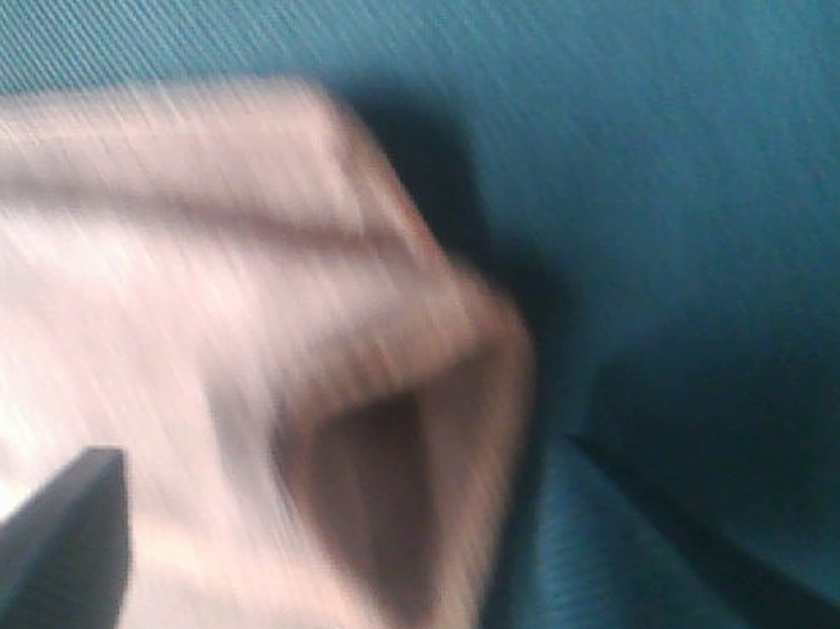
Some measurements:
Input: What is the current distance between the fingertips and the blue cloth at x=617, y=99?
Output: roughly 7 cm
